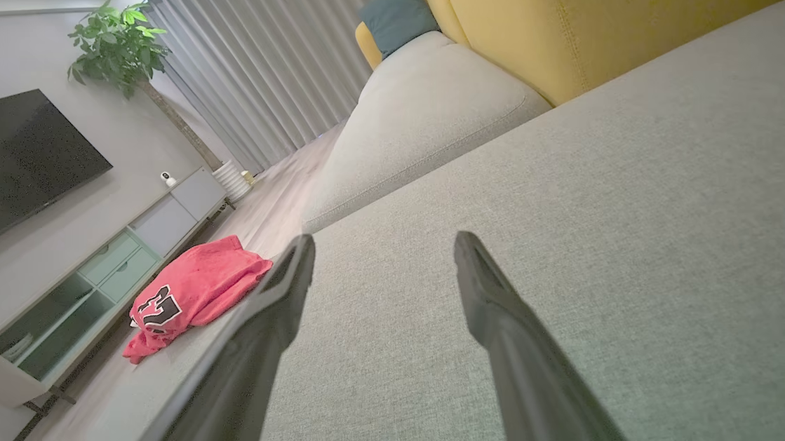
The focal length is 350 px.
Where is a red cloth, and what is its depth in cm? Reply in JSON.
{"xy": [215, 273], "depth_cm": 52.1}
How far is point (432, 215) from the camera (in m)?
0.349
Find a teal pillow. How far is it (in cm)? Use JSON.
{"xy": [396, 15], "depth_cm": 251.2}
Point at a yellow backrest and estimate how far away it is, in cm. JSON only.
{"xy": [570, 7], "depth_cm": 46.4}
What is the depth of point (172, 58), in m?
3.675
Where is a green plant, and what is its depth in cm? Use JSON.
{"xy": [121, 57], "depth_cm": 288.9}
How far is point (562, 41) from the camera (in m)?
0.503
